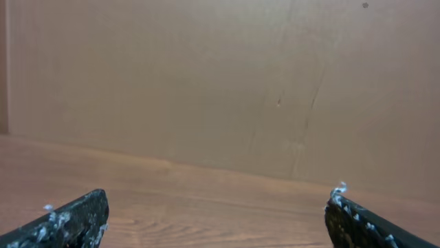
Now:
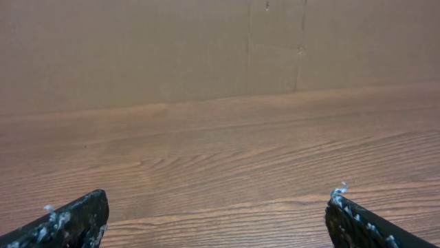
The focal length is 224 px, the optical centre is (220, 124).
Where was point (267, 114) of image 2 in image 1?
[260, 197]
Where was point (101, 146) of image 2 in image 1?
hidden
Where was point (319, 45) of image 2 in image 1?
[317, 144]
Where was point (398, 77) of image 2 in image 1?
[385, 188]
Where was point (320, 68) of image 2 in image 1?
[315, 163]
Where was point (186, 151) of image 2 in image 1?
[179, 219]
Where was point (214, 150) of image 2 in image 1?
[206, 225]
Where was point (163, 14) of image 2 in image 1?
[190, 88]
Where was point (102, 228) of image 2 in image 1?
on the gripper
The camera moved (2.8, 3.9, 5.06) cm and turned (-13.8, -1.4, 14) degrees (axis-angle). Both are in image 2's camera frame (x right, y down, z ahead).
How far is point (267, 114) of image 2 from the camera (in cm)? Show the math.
In image 1: (260, 197)
Lens distortion: small
With the camera's turn undone = (260, 197) rotated by (13.8, 1.4, -14) degrees = (273, 130)
Disparity in y = 130 - 114 = 16 px
Pixels from centre = 130 - 124 = 6 px
Depth = (focal length * move down - pixels from centre * move ahead) / disparity = (224 * 3.9 - 6 * 5.06) / 16 = (873.6 - 30.36) / 16 = 843.24 / 16 = 52.7 cm
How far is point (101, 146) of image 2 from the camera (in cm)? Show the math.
In image 1: hidden, so can't triangulate
Estimated depth ≈ 43.8 cm
